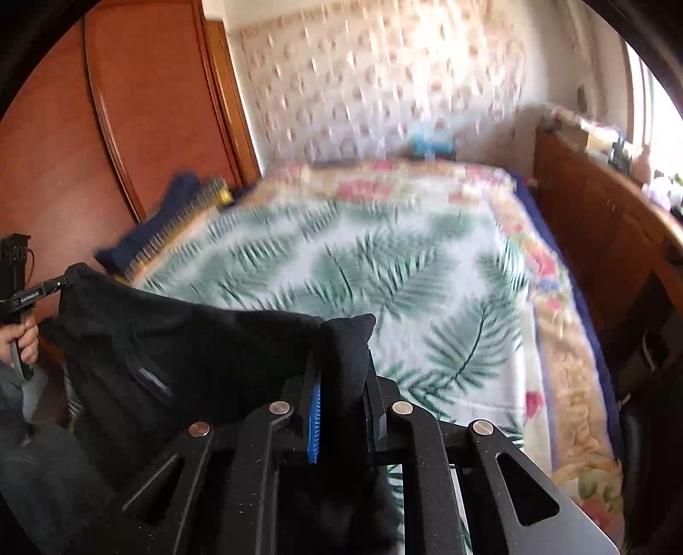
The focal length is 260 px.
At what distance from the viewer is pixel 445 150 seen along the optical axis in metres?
1.58

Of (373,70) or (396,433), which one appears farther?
(373,70)

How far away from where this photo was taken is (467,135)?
1.52 meters

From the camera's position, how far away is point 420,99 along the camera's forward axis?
4.831 feet

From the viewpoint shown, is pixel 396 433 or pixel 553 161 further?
pixel 553 161

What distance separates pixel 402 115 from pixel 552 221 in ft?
4.17

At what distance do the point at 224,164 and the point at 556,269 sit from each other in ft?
5.05

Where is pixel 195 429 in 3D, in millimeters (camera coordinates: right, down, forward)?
(-44, 41, 63)

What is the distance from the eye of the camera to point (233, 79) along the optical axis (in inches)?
61.47

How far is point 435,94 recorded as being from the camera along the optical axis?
1406mm

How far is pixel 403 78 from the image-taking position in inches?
54.57

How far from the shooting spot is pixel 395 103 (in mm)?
1544

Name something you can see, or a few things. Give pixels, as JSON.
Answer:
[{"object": "bedspread", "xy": [384, 265]}]

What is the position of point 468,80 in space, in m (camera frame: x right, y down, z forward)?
(0.856, -1.449, 1.235)

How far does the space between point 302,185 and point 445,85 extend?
1.28 m

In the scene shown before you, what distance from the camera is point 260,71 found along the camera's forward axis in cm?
151.9

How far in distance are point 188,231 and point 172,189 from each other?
0.10m

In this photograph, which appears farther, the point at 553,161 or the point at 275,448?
the point at 553,161
